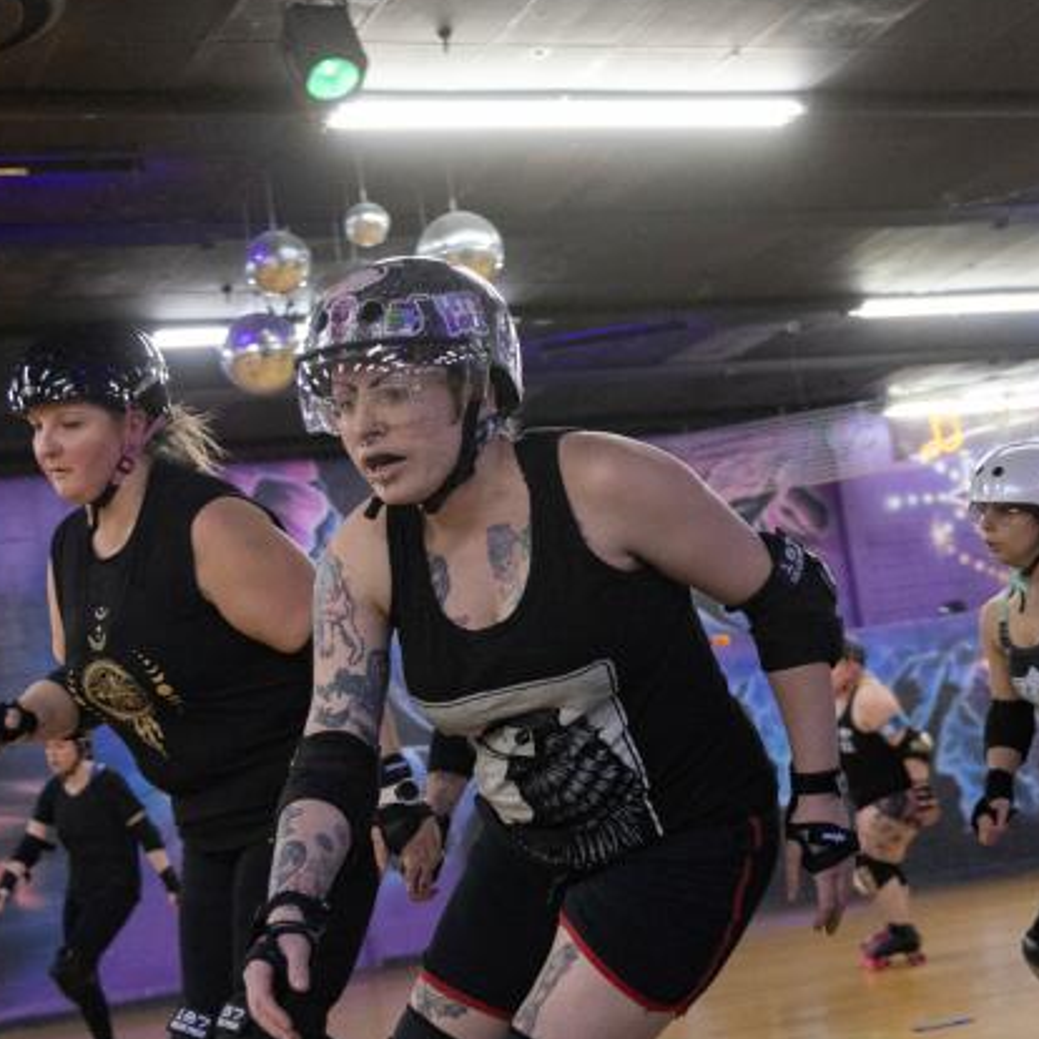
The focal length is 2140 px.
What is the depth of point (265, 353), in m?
7.715
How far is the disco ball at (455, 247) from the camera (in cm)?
754.3
